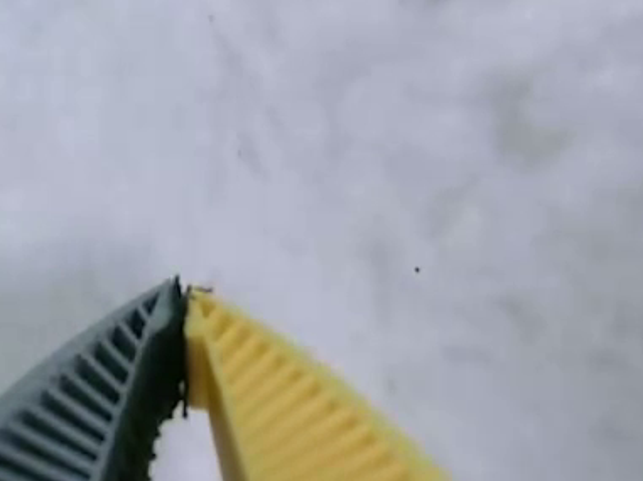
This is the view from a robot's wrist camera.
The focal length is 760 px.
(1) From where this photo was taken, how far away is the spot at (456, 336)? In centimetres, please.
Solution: 15.6 cm.
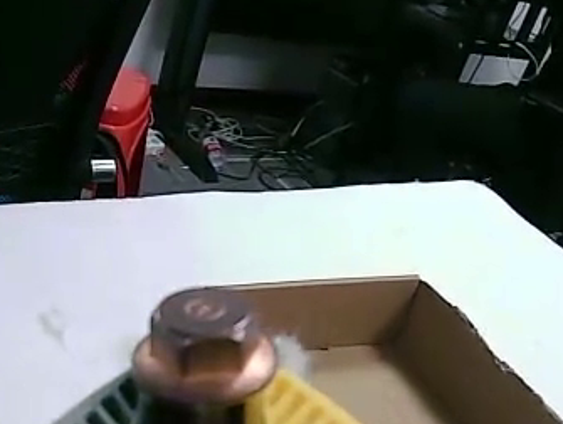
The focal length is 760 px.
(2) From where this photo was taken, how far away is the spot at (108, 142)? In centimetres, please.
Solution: 80.8 cm.
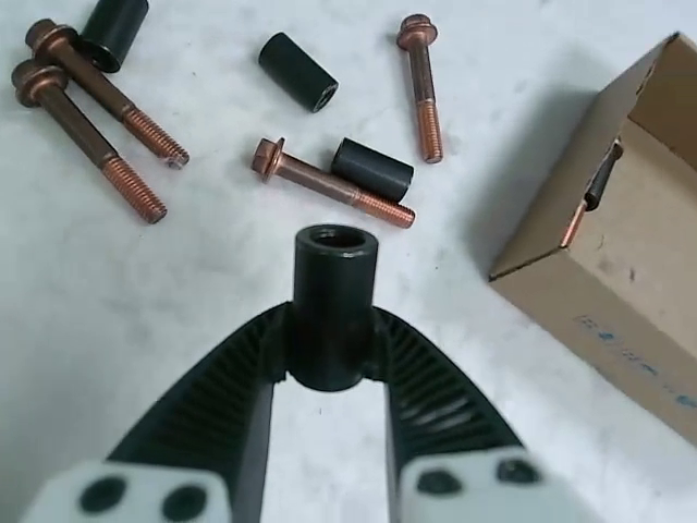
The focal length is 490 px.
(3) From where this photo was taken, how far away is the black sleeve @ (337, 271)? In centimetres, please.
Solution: 11.1 cm.
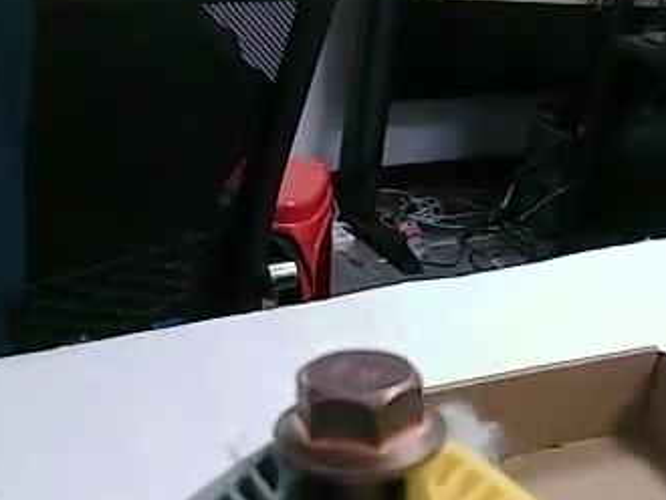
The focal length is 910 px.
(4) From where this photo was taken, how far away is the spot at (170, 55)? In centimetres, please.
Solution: 62.6 cm.
